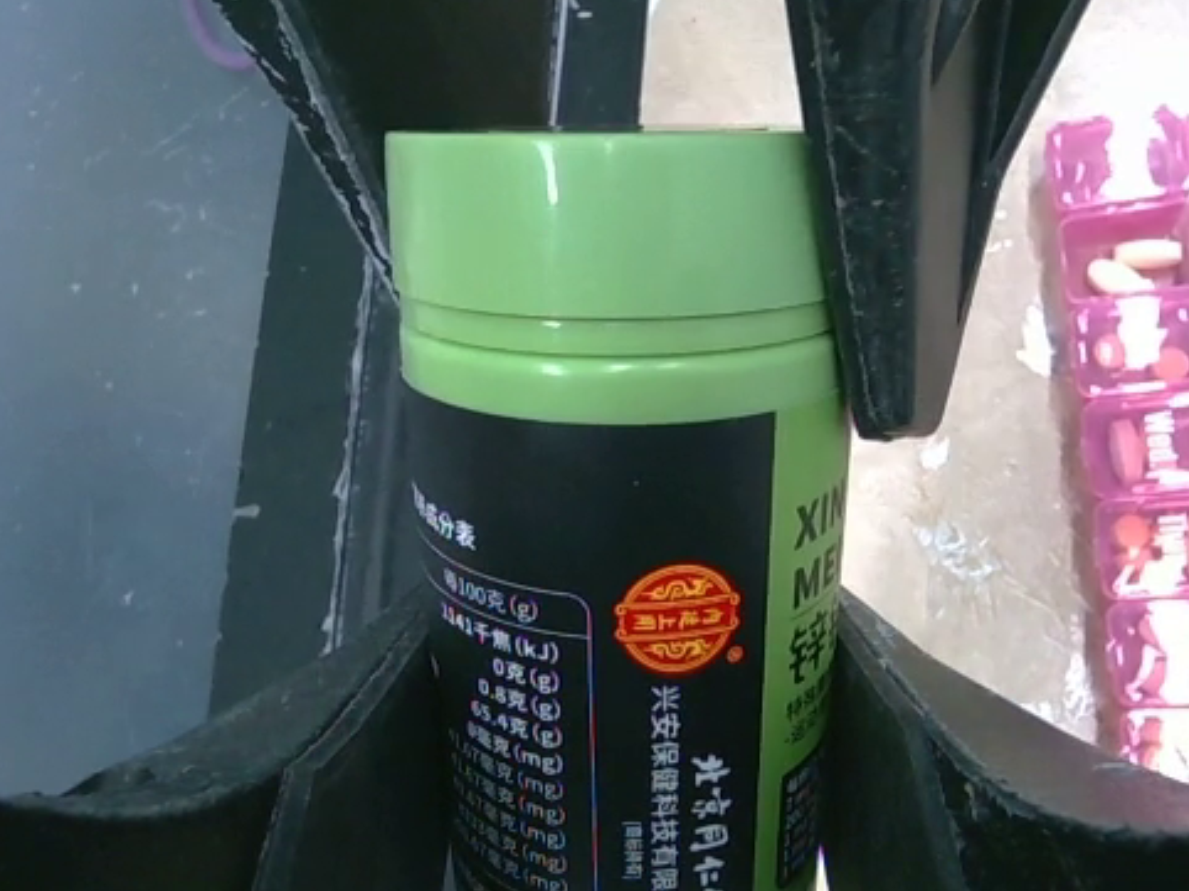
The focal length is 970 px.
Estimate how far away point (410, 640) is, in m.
0.113
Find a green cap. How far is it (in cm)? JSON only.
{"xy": [524, 225], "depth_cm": 8.2}
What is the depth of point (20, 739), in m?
0.390
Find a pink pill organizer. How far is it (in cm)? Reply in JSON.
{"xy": [1187, 657], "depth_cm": 25.7}
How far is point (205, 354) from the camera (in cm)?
39.2
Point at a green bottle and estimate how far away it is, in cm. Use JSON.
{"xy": [630, 430], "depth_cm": 8.7}
